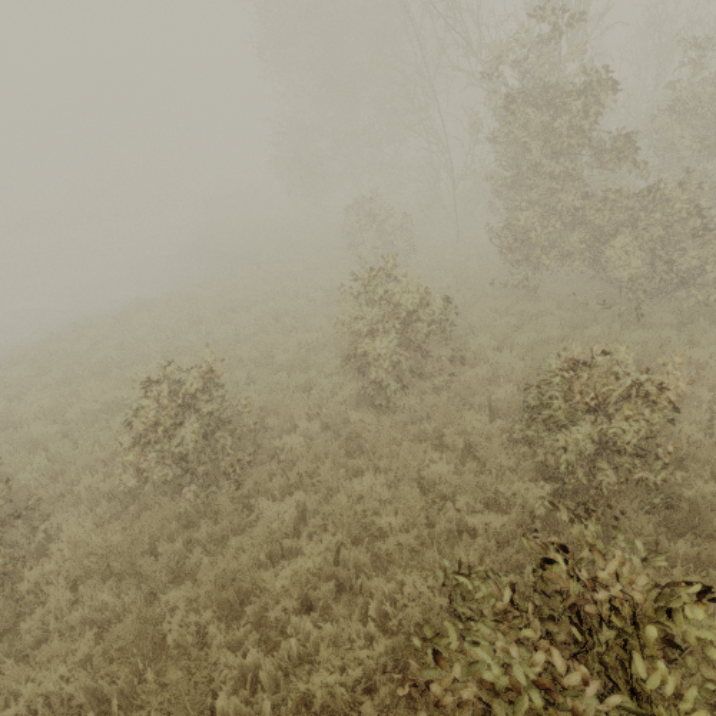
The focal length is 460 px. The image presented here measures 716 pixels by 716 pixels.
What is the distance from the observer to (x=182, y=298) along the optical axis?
1762 cm

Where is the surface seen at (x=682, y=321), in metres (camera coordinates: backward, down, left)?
(-10.50, -0.85, -7.56)

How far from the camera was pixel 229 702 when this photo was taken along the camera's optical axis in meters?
4.28

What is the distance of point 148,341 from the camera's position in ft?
44.5

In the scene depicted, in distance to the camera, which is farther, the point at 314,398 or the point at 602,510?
the point at 314,398

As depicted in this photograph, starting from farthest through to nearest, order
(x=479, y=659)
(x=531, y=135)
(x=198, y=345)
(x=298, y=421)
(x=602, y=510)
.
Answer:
(x=198, y=345) → (x=531, y=135) → (x=298, y=421) → (x=602, y=510) → (x=479, y=659)

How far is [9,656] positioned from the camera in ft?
18.0

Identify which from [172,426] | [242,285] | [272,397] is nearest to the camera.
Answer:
[172,426]

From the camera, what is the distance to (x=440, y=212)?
25.8 meters

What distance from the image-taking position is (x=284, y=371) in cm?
1032

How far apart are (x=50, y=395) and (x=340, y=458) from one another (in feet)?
25.1

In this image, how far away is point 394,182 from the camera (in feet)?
95.7

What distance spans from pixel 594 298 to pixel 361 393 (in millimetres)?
6511

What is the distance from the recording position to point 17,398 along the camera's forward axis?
12000 mm

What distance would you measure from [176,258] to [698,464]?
27.6 metres

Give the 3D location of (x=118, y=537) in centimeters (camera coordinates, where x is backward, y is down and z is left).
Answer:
(-598, 230, 307)

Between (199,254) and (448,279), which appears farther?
(199,254)

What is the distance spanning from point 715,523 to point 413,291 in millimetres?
5367

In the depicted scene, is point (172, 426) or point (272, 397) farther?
point (272, 397)

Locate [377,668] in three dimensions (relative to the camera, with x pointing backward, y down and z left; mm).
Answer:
(-4590, 3084, -196)

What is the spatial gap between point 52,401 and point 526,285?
11.8 metres
